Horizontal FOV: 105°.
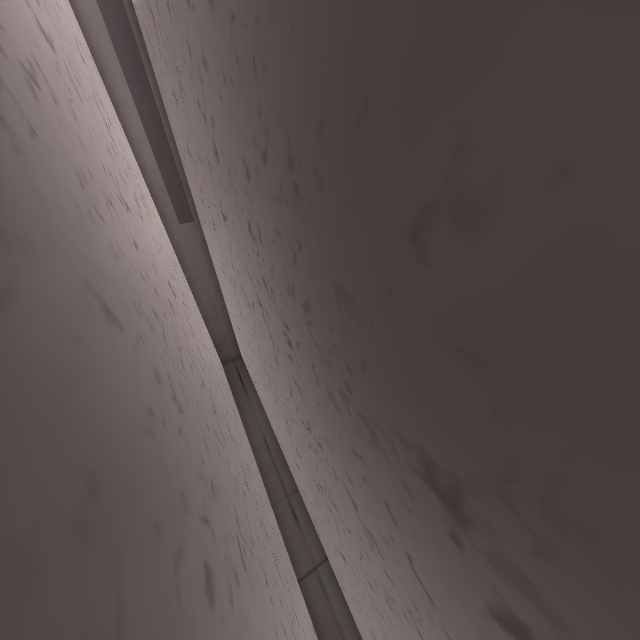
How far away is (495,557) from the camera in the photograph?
13.9 centimetres

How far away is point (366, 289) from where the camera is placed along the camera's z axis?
0.533 ft

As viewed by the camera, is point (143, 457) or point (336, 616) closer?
point (143, 457)

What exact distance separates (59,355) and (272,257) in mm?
253

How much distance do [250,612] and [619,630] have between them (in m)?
0.25

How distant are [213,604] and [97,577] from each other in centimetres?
11.6

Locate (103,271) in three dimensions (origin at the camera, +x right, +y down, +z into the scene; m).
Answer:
(-0.150, -0.034, 0.170)

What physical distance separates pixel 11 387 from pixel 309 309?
215 millimetres

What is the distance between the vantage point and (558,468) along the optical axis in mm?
93

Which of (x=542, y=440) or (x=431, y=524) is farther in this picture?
(x=431, y=524)

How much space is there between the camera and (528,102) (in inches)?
2.65

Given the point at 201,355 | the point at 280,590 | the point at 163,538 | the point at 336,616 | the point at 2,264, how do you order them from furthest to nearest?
1. the point at 336,616
2. the point at 201,355
3. the point at 280,590
4. the point at 163,538
5. the point at 2,264

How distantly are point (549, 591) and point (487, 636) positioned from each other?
11.4cm

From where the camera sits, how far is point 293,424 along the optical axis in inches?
26.10

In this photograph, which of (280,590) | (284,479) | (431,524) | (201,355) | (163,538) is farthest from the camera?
(284,479)

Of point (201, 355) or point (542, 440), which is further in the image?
point (201, 355)

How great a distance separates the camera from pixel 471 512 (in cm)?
14.4

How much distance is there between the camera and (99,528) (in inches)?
3.18

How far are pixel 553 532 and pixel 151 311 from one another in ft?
1.11

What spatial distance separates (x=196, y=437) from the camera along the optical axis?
0.830 feet

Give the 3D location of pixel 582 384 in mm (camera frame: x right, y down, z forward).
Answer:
(83, 20, 78)

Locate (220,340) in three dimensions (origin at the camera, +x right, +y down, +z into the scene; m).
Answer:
(-0.676, 0.139, 1.660)

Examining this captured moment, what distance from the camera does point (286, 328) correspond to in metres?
0.38
